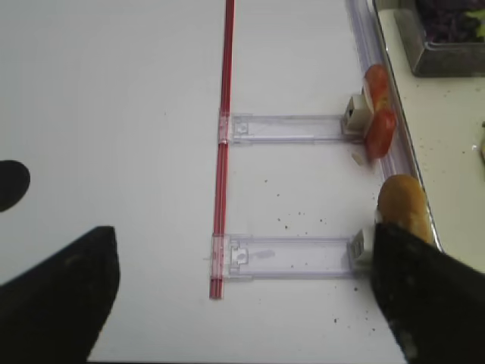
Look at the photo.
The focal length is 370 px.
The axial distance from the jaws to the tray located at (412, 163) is 0.235 metres.
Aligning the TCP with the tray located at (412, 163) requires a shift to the right.
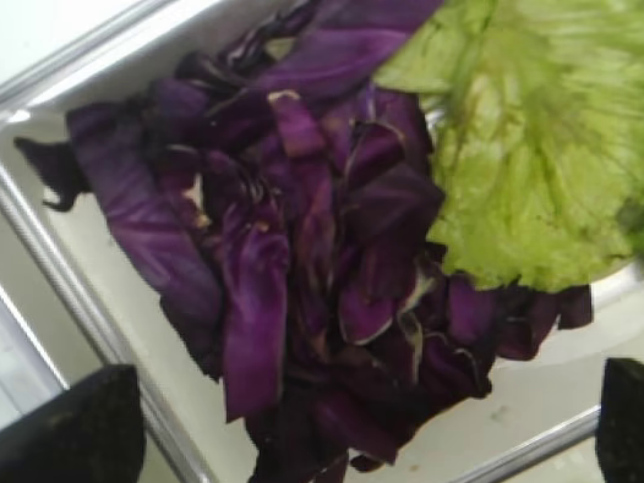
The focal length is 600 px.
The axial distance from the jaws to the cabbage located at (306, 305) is 0.043 metres.
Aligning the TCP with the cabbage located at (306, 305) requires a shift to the left.
